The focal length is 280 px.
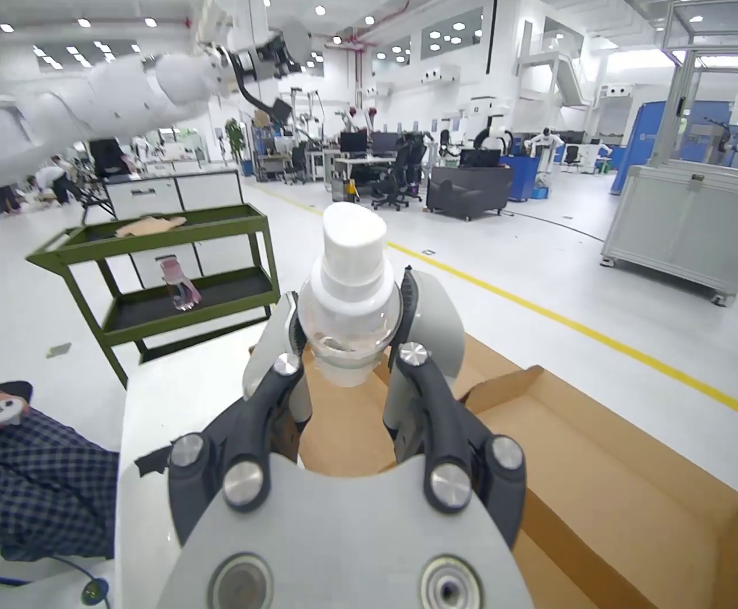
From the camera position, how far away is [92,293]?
2.110 metres

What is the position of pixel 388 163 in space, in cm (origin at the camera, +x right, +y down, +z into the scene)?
(29.0, -224.4, 429.2)

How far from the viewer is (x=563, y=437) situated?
1.378 feet

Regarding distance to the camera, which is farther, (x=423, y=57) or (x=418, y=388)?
(x=423, y=57)

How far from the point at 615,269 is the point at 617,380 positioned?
1.527 metres

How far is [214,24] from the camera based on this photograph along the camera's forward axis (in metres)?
4.194

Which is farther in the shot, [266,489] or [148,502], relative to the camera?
[148,502]

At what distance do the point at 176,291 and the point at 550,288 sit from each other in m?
2.409

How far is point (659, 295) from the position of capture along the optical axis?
6.489 feet

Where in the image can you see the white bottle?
(352, 271)

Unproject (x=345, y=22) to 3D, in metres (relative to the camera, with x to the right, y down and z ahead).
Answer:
(-0.498, -5.979, 5.304)

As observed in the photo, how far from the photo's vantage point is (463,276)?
2.295 metres

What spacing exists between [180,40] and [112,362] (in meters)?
7.391

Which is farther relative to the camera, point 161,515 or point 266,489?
point 161,515

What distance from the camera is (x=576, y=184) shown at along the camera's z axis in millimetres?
5178

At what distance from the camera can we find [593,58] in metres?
4.036

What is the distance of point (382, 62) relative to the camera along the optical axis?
5978mm

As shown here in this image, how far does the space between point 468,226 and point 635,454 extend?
341.9cm
